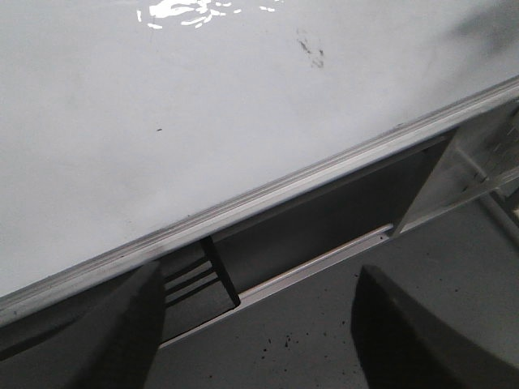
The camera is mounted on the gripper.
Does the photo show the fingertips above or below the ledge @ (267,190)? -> Below.
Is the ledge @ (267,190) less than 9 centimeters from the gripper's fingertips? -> No.
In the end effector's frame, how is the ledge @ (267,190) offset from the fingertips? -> 0.8 centimeters right, then 4.2 centimeters down, then 18.0 centimeters forward.
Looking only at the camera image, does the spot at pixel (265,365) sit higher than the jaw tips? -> No.
